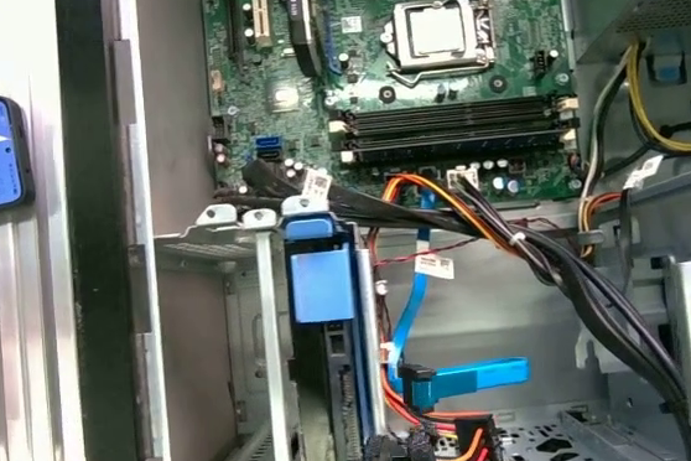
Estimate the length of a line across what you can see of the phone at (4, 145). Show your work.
True span ≈ 7.8 cm
Endpoints: (4, 97), (4, 208)
Span in pixels = 208 − 97 = 111 px
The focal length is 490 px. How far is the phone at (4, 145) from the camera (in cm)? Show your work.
Distance from the camera = focal length × true span / span in pixels = 490 × 7.8 / 111 = 34.4 cm
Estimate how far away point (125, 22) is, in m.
0.180
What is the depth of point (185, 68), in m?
0.289
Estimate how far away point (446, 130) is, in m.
0.323
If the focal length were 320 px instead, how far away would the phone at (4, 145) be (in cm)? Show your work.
Distance from the camera = focal length × true span / span in pixels = 320 × 7.8 / 111 = 22.5 cm
